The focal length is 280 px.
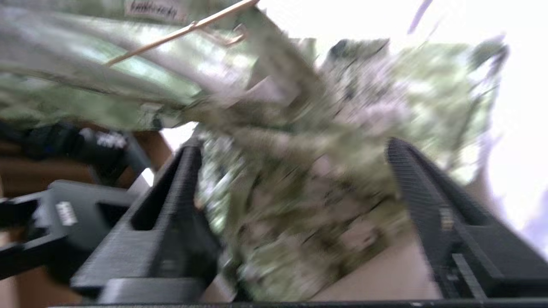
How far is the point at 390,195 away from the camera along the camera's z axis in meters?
0.311

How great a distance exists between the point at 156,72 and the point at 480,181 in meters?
0.322

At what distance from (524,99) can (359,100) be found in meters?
0.153

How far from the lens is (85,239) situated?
341 mm

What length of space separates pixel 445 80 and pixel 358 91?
9.6cm

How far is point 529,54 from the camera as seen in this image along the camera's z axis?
0.817ft

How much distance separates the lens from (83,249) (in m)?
0.329

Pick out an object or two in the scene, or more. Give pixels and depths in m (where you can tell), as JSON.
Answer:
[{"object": "shirt", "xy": [299, 192], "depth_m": 0.385}, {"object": "hanger wire", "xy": [171, 34]}]

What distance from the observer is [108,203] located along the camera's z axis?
435mm

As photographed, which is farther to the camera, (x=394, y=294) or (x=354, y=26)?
(x=354, y=26)

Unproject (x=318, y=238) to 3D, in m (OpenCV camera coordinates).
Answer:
(0.057, 0.111, 0.363)

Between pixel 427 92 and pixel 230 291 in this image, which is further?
pixel 230 291

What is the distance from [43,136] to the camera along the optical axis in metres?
0.553

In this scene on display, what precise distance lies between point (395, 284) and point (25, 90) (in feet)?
1.336

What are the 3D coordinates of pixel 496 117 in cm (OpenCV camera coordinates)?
(21.2, -3.6, 26.1)

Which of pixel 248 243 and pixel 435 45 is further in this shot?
pixel 248 243

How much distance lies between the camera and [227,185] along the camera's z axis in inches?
18.57

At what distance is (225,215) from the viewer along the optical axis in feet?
1.563
